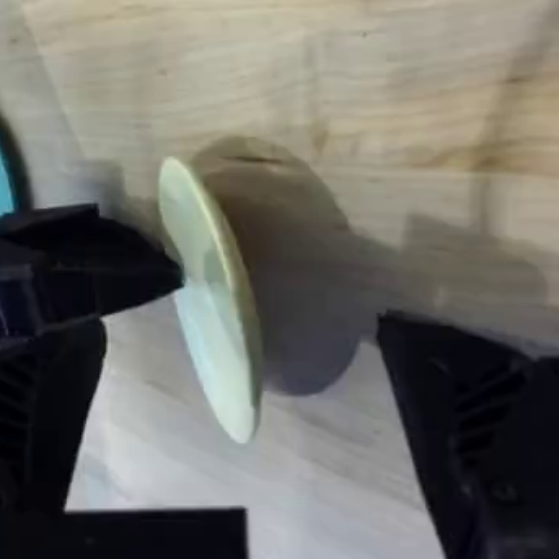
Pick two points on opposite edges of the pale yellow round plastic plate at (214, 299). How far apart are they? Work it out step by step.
Actual span ≈ 10.4 cm
Edges: (173, 159), (253, 436)
Apparent span = sqrt((253 - 173)^2 + (436 - 159)^2) = 288 px
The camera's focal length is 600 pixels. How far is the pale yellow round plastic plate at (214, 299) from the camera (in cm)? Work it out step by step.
Distance = focal length * actual span / apparent span = 600 * 10.4 / 288 = 21.7 cm
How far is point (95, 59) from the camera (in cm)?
27.8
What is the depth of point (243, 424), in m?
0.22
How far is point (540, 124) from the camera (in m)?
0.16
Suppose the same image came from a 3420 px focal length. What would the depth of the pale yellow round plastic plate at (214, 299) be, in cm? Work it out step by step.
Distance = focal length * actual span / apparent span = 3420 * 10.4 / 288 = 123.5 cm
